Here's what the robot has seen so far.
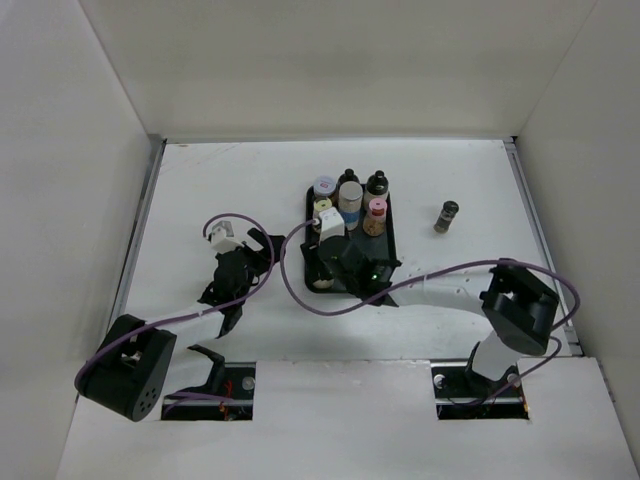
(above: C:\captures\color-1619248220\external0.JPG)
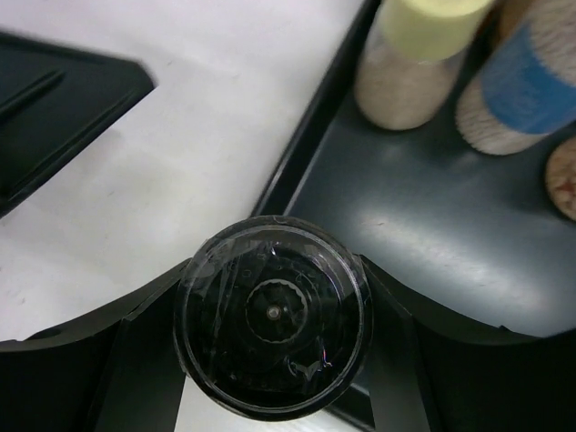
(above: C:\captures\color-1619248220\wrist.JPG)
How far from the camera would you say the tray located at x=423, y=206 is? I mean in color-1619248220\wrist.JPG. 0.244 m.
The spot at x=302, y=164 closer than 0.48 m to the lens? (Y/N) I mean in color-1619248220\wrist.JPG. Y.
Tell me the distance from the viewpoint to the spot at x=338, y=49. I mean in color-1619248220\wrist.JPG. 0.246 m.
